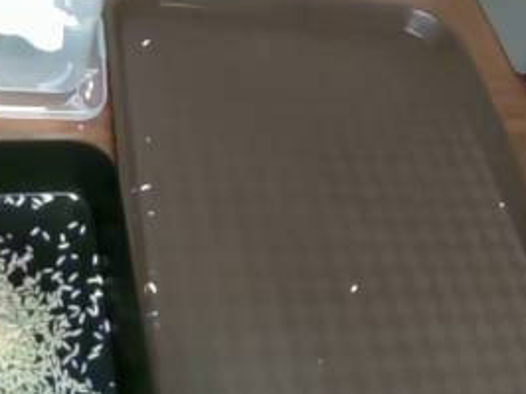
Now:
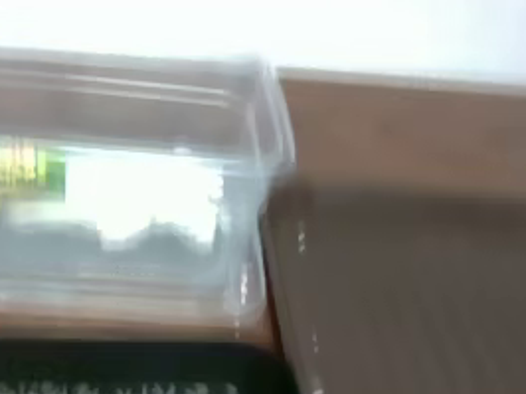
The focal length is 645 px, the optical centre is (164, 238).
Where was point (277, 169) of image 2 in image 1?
out of view
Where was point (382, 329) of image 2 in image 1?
[207, 128]
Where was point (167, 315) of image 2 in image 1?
[17, 120]
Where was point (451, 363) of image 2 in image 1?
[261, 157]
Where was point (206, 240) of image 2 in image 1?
[53, 52]
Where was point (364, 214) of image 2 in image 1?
[208, 16]
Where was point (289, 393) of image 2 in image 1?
[115, 190]
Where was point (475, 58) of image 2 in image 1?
out of view
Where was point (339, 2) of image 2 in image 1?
out of view
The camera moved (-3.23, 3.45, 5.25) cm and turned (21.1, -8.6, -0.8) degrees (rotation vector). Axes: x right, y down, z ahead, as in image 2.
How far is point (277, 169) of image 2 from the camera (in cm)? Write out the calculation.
In image 1: out of view, so can't triangulate
Depth: about 31.0 cm
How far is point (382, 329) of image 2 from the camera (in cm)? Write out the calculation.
In image 1: (207, 128)
Lens distortion: small
With the camera's turn undone = (207, 128) rotated by (-21.1, 8.6, 0.8) degrees = (308, 370)
Parallax in x = 308 - 382 = -74 px
Pixels from centre = 308 - 164 = 144 px
Depth = (focal length * move right - pixels from centre * move ahead) / parallax = (645 * (-3.23) - 144 * 5.25) / (-74) = (-2083.35 - 756) / (-74) = -2839.35 / (-74) = 38.4 cm
